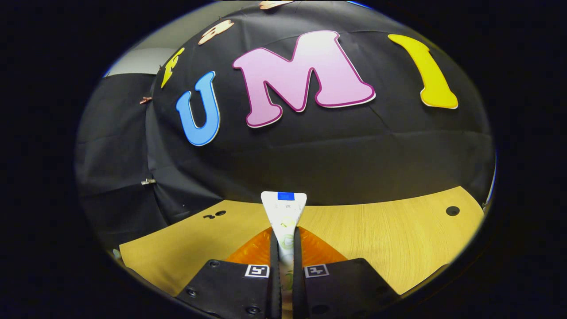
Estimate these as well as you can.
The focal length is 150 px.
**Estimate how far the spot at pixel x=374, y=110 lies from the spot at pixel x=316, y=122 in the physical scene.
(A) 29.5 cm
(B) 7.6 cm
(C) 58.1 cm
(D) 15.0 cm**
(D) 15.0 cm

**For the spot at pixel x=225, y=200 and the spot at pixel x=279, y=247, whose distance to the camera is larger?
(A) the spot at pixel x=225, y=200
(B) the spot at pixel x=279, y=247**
(A) the spot at pixel x=225, y=200

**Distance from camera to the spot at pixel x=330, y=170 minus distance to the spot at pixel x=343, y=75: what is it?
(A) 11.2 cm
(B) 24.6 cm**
(A) 11.2 cm

